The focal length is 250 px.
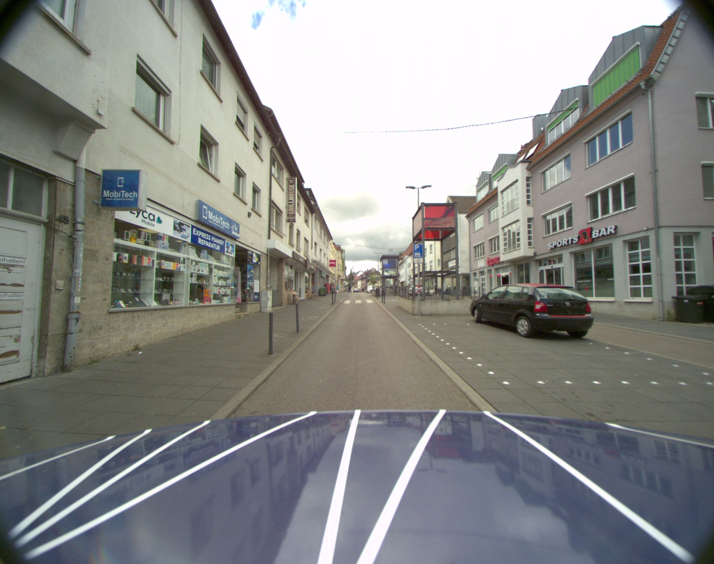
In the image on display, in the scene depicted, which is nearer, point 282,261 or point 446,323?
point 446,323

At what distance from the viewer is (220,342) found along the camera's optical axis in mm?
6876

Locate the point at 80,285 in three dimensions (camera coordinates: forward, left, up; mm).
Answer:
(4214, 4672, -10)

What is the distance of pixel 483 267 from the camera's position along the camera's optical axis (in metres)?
25.4

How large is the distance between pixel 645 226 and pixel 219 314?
17.6 metres

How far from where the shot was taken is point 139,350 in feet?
17.6

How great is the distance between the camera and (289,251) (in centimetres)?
1517

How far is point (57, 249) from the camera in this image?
3.89 metres

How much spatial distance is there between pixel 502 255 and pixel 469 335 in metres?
15.9

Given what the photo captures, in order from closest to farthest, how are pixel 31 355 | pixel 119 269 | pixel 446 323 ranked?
pixel 31 355 → pixel 119 269 → pixel 446 323

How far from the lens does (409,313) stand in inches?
486

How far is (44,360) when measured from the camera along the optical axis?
374 centimetres

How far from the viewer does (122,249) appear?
502cm

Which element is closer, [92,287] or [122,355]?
[92,287]

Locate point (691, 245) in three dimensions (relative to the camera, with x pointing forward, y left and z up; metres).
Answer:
(10.45, -13.88, 1.62)

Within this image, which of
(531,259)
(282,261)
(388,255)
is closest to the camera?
(282,261)

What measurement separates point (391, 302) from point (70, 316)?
1845 cm

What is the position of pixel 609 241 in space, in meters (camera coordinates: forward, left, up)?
(12.47, -12.50, 2.14)

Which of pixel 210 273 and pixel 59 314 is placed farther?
pixel 210 273

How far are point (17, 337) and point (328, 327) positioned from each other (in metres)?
7.40

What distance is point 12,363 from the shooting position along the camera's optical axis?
3.50 m

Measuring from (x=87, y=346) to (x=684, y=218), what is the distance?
63.5 feet

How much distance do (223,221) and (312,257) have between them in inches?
659
